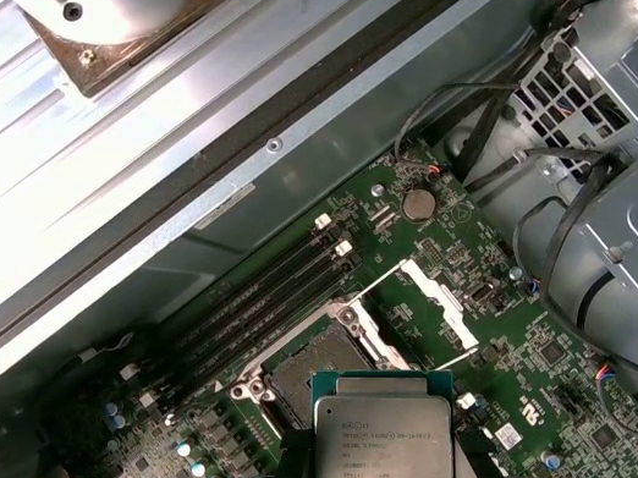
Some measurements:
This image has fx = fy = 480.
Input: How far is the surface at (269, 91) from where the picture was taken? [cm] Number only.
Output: 32.5
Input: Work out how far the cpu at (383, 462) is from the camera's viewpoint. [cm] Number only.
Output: 14.2
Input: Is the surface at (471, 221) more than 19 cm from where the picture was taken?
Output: Yes
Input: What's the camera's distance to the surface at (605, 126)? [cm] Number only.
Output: 24.4
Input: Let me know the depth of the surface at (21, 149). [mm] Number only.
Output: 338
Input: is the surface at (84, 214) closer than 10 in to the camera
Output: No
